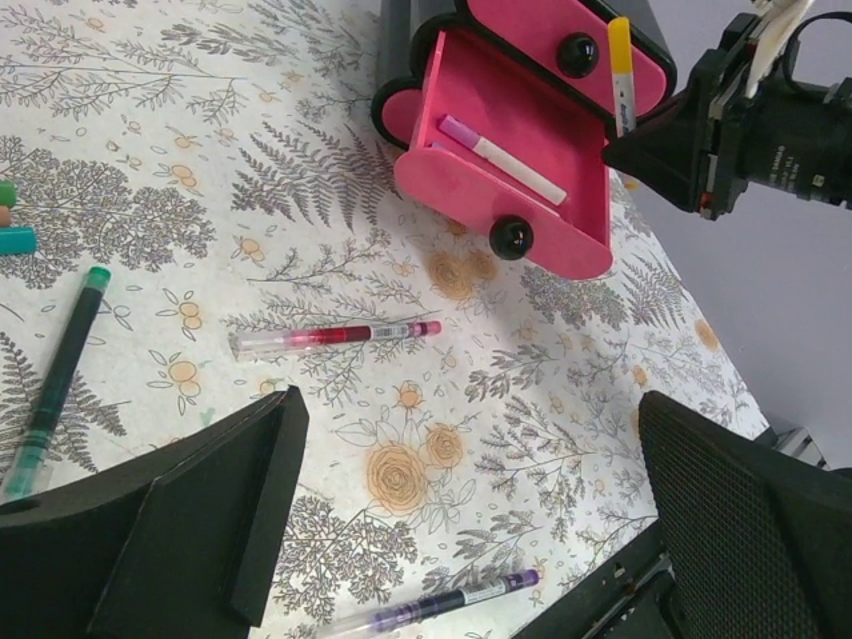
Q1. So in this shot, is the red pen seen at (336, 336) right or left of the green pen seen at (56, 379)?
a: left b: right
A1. b

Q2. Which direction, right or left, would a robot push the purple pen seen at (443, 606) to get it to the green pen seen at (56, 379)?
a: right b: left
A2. b

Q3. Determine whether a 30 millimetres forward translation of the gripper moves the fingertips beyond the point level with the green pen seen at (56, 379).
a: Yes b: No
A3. b

